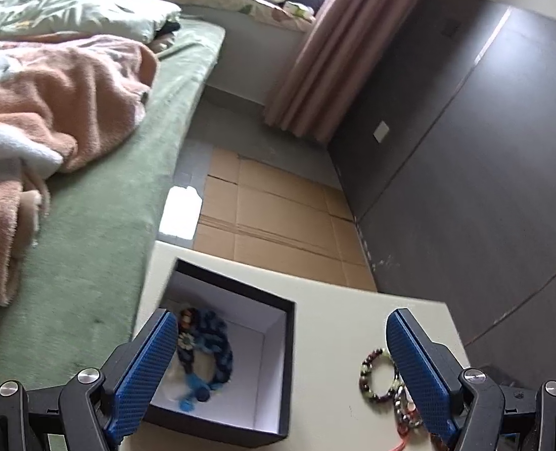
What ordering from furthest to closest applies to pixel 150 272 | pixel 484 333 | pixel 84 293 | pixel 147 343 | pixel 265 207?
pixel 265 207
pixel 484 333
pixel 150 272
pixel 84 293
pixel 147 343

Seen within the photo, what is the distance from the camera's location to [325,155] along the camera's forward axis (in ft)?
5.82

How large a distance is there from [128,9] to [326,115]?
48.74 inches

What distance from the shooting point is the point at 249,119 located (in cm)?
168.3

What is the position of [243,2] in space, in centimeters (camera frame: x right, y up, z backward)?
(-17.3, 111.8, -126.4)

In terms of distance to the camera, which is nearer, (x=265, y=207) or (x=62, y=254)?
(x=62, y=254)

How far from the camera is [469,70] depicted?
0.89 meters

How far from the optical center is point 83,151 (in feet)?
1.00

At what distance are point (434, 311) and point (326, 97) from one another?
137.9 cm

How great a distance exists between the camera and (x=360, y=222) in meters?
1.34

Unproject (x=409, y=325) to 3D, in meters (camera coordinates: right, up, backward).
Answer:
(0.045, -0.035, -0.097)

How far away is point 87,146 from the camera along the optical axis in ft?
1.02

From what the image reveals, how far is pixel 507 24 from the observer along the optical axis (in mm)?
709

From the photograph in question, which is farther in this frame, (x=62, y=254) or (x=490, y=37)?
(x=490, y=37)

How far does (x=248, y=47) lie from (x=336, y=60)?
46.4 cm

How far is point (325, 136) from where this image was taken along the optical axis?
5.643ft

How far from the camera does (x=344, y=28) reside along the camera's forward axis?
4.145ft

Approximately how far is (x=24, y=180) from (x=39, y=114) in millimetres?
104

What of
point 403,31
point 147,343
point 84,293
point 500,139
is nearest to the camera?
point 147,343

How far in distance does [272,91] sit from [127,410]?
68.06 inches

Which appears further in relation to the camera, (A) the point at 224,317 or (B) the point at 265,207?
(B) the point at 265,207

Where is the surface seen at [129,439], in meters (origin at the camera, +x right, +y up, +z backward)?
(-0.104, -0.150, -0.161)

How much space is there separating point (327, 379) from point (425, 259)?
0.80 m
